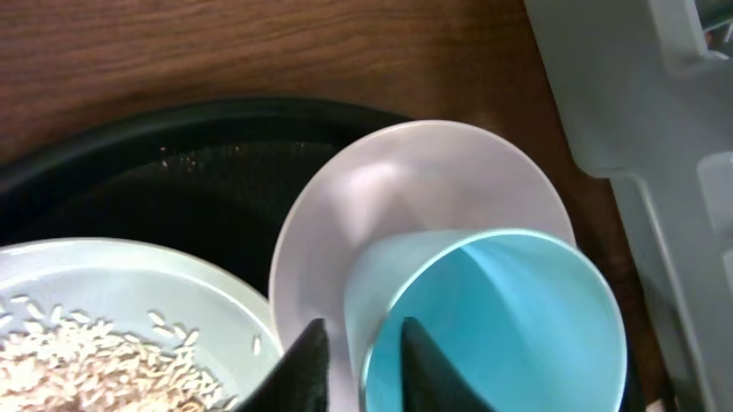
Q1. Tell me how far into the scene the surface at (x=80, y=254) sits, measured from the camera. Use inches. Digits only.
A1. 5.4

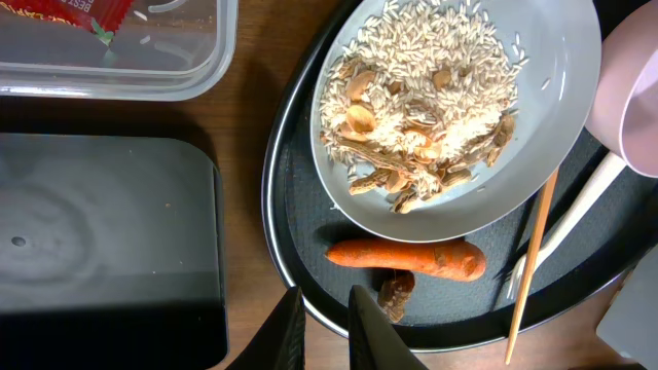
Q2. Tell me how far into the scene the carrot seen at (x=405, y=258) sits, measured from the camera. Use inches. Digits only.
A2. 9.9

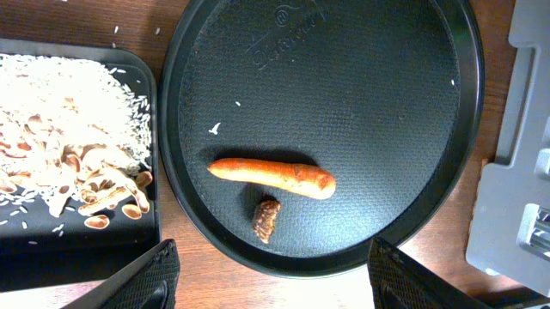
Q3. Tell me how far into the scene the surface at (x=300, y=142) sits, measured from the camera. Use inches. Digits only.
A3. 11.5

